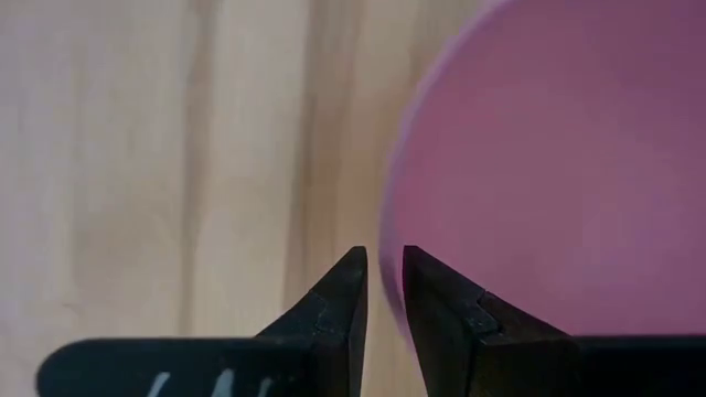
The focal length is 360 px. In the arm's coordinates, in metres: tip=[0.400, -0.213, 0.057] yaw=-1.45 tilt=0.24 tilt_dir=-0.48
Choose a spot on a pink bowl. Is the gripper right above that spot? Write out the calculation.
Pink bowl: at (545, 193)
Going straight down, the gripper lands at: (361, 224)
Offset right in the image ≈ 0.075 m
Offset up in the image ≈ 0.015 m
Image right, in the arm's axes = (cos(yaw), sin(yaw)) = (cos(-1.45), sin(-1.45)) = (0.121, -0.993)
Image up, in the arm's axes = (-sin(yaw), cos(yaw)) = (0.993, 0.121)
Move = offset right × image right + offset up × image up = 0.075 × (0.121, -0.993) + 0.015 × (0.993, 0.121) = (0.024, -0.073) m
Target = tip + move = (0.400, -0.213) + (0.024, -0.073) = (0.424, -0.286) m
Distance to move = √(0.024² + (-0.073)²) = 0.077 m
Lined up (within 0.02 m)? 0.077 ≥ 0.02, so no
